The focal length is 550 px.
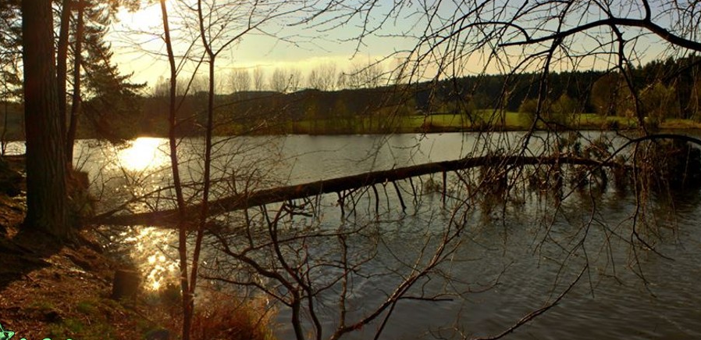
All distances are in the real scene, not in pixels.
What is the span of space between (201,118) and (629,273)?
357 inches

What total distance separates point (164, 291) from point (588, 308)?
21.1ft

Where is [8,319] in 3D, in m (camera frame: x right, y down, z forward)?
(-2.93, 1.28, 4.84)

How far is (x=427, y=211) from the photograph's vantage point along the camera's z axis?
16422mm

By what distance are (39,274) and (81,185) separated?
9.48 metres

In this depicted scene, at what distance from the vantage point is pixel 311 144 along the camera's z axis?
3654 centimetres

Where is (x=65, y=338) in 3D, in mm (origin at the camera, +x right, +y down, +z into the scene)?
(-2475, 1464, 4872)

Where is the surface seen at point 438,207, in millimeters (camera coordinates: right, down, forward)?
(2580, 1099, 16116)

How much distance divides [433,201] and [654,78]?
1450 cm

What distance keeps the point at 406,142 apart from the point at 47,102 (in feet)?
21.8

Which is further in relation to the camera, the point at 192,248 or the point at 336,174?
the point at 336,174

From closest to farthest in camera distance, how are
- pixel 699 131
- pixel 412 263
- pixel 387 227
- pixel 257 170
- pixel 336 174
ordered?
pixel 699 131
pixel 257 170
pixel 412 263
pixel 387 227
pixel 336 174

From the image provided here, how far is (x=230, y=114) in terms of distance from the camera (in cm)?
421

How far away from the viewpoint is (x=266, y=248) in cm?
850

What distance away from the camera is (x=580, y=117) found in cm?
304

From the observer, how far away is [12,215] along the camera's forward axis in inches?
359

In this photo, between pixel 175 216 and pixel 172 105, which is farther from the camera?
pixel 175 216

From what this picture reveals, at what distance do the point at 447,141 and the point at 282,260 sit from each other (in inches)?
1185

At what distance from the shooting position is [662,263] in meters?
10.6

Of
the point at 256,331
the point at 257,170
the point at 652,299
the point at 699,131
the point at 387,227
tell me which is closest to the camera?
the point at 699,131

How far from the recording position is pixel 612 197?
59.3 feet

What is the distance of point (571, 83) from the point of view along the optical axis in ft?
10.1

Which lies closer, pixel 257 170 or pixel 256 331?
pixel 257 170
